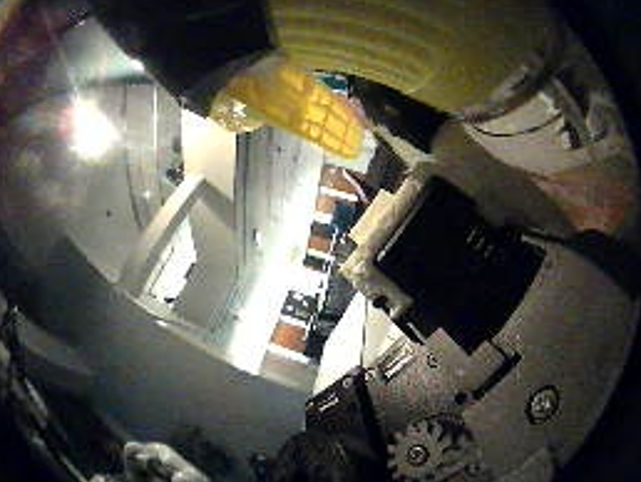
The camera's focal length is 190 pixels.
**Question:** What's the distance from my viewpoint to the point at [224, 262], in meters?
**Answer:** Roughly 3.967 meters

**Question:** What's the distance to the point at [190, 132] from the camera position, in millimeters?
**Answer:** Roughly 2903 millimeters

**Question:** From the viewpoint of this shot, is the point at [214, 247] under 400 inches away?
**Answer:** Yep

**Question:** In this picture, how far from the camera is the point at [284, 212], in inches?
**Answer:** Roughly 229.9 inches

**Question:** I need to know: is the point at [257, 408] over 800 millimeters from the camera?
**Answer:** Yep

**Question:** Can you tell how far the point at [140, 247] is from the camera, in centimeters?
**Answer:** Roughly 245.2 centimeters

